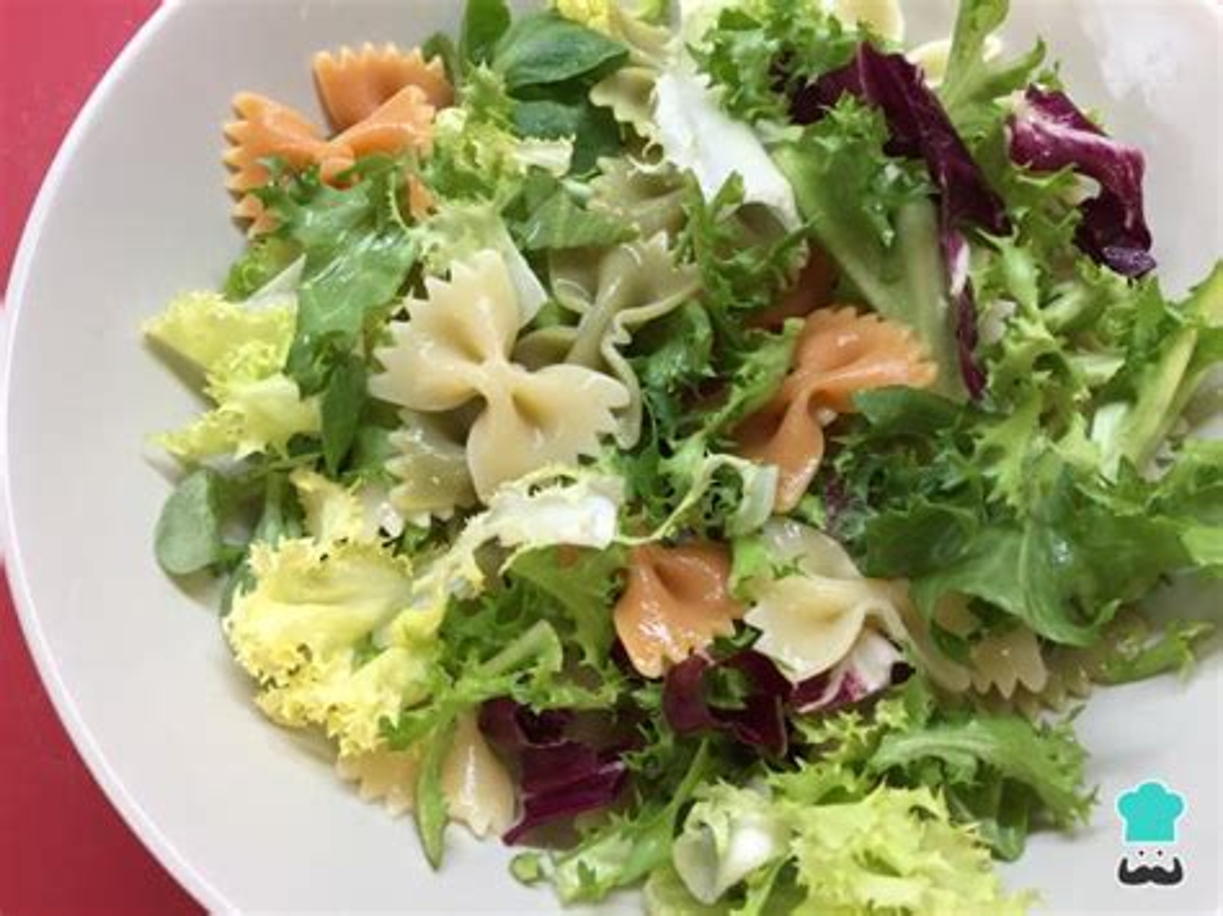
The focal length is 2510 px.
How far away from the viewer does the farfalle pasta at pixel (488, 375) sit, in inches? 15.7 in
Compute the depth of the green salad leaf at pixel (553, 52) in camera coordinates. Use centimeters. 42.2 cm
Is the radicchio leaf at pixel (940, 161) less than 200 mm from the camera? nope
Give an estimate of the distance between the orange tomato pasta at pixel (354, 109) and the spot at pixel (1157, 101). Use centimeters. 13.7 cm
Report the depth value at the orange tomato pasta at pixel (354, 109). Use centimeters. 43.4 cm
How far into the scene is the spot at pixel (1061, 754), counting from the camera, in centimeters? 38.0 cm
